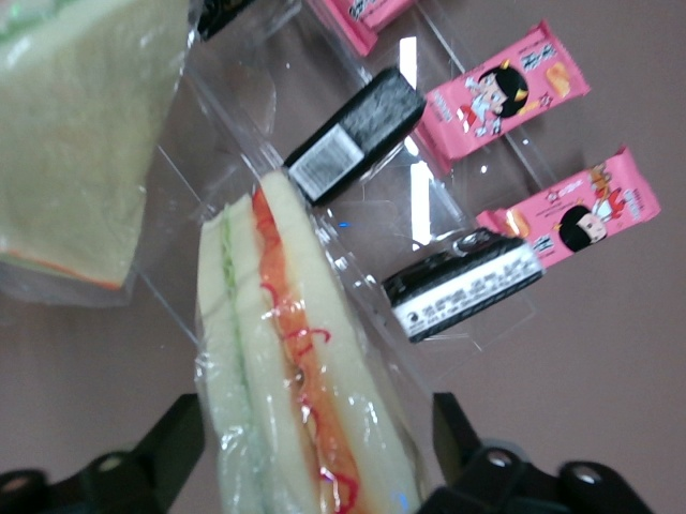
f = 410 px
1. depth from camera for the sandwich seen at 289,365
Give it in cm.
12.3 centimetres
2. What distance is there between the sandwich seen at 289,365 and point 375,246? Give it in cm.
22.2 centimetres
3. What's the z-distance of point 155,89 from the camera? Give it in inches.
6.3 inches
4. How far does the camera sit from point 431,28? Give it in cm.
32.3 centimetres
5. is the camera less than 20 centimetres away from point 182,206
No
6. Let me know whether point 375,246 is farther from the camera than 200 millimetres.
Yes
